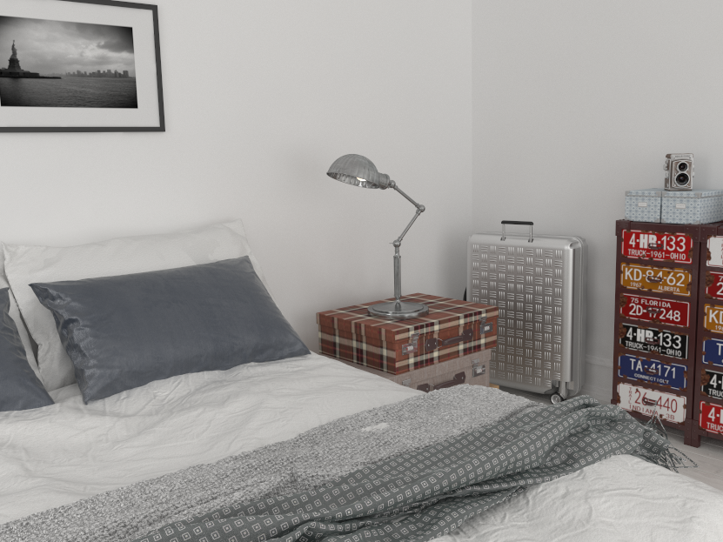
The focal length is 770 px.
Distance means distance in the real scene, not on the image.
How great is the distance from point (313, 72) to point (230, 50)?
0.45 m

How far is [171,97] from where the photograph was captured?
10.2 ft

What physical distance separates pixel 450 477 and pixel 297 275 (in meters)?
2.13

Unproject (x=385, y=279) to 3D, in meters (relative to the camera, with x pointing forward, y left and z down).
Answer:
(3.99, -0.13, 0.05)

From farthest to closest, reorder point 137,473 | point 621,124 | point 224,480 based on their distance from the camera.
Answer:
point 621,124
point 137,473
point 224,480

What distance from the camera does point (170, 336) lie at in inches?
96.7

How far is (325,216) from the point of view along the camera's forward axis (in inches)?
145

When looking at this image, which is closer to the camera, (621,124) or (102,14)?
(102,14)

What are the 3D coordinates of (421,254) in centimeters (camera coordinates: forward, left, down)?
(414, -32, -9)

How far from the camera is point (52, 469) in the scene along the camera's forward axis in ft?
6.18

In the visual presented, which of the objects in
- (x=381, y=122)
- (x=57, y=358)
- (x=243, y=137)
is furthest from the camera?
(x=381, y=122)

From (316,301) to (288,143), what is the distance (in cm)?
76

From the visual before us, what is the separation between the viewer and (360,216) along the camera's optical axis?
12.6 feet

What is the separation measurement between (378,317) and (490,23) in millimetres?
1839

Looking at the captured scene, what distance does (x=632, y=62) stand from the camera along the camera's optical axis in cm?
355

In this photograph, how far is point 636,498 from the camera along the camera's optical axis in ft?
5.33

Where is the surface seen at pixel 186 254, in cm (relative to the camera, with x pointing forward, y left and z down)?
(289, 65, -6)

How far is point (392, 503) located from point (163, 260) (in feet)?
5.23

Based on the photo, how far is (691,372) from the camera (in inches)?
127

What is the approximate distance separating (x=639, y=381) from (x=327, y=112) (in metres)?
1.87

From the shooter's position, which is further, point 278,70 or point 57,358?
point 278,70

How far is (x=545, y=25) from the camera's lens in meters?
3.87

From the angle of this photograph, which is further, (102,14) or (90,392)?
(102,14)
